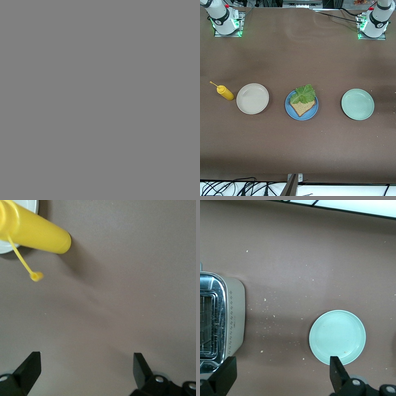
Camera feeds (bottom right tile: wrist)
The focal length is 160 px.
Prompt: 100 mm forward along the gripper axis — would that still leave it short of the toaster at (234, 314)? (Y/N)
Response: Y

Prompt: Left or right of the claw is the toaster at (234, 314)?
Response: I'd say left.

